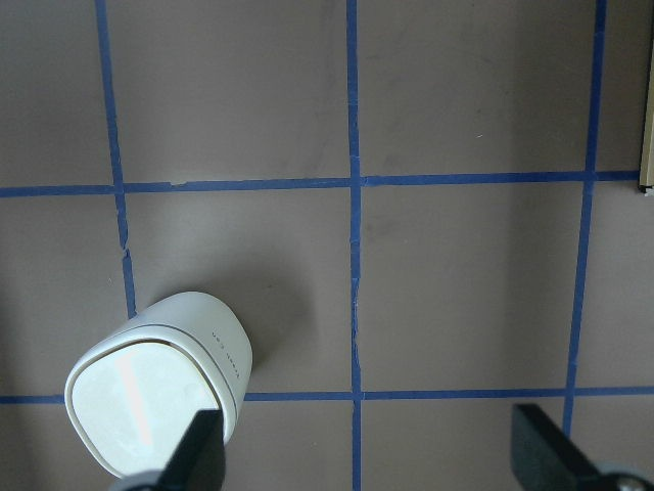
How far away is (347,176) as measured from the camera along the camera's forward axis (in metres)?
0.480

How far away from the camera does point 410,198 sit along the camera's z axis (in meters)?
0.484

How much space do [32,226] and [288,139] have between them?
0.287 m

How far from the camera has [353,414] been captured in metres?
0.535

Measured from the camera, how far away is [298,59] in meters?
0.458

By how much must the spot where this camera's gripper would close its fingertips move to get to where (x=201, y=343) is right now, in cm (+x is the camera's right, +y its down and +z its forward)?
(-12.1, 2.4, 23.6)

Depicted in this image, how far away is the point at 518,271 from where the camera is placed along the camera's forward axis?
0.497 meters

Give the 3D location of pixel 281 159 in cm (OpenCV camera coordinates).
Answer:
(-5.2, -8.4, 47.8)

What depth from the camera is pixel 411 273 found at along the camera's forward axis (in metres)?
0.500

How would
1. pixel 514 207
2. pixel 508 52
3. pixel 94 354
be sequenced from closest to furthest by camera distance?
pixel 94 354, pixel 508 52, pixel 514 207

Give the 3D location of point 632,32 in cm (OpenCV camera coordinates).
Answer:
(28.5, -20.0, 44.7)

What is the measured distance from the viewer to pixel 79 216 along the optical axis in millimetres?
493

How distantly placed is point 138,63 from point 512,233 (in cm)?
41.2

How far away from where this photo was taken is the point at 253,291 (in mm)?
508

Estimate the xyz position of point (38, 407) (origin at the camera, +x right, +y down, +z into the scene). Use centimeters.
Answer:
(-34.0, 19.0, 54.1)

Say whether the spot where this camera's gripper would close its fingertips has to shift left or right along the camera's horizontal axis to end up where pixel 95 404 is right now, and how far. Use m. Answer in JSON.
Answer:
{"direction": "left", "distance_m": 0.206}

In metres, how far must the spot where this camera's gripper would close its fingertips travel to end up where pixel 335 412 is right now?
0.398

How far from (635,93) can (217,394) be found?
0.479 m

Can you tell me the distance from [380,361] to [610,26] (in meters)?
0.405

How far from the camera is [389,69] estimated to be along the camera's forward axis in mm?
458

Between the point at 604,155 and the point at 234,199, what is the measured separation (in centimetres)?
37.6

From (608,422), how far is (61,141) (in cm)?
66.3

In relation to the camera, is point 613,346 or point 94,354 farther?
point 613,346

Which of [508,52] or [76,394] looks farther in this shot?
[508,52]

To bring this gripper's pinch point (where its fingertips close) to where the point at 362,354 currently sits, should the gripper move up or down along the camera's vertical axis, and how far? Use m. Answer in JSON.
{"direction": "down", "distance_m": 0.063}

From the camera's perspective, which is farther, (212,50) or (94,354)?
(212,50)

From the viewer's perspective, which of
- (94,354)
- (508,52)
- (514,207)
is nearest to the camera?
(94,354)
